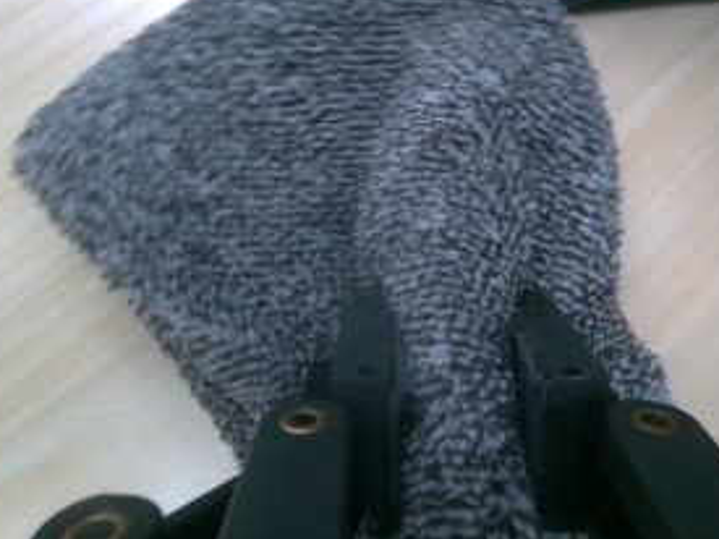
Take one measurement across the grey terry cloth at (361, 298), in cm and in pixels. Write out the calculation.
Real size ~ 8.2 cm
Endpoints: (213, 414), (602, 110)
Size in the image = sqrt((602 - 213)**2 + (414 - 110)**2) = 494 px
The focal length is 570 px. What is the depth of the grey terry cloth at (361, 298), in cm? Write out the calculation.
Distance from the camera = focal length * real size / size in the image = 570 * 8.2 / 494 = 9.5 cm
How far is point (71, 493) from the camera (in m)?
0.115
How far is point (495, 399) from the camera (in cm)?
7.4
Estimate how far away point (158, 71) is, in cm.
9.4
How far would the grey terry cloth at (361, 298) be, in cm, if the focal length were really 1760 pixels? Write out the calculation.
Distance from the camera = focal length * real size / size in the image = 1760 * 8.2 / 494 = 29.2 cm
